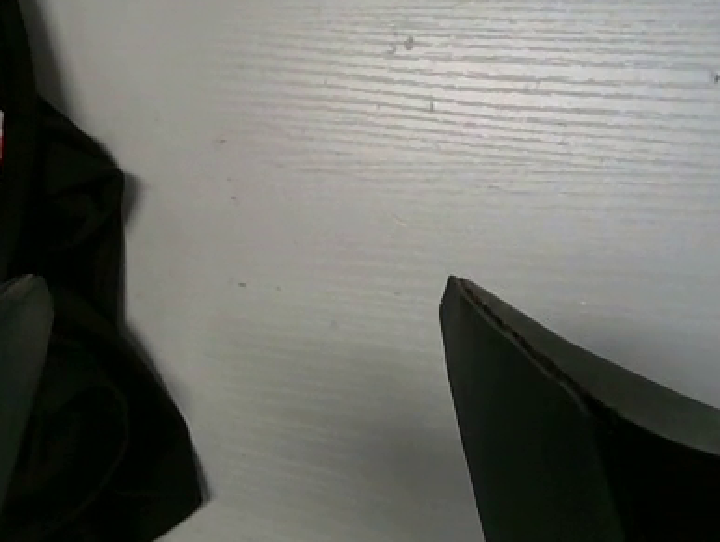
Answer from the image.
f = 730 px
How far away from the viewer does point 551,136 sit (metres)?
0.229
How far back from the lens is point 674,67 (metres)?
0.218
Roughly how far is point 367,479 from point 30,537 in the actual scene (metres)?
0.123
Point 30,537 is how far from the camera (metres)?
0.257
Find the distance between point 367,479 and the camera. I need it in metres.
0.253
Tell me how far into the scene point 214,520 sits, measured from the camera. I need it in metres.
0.271
Work out how far point 300,90 is from the camera's viewpoint. I need it in metres.
0.250
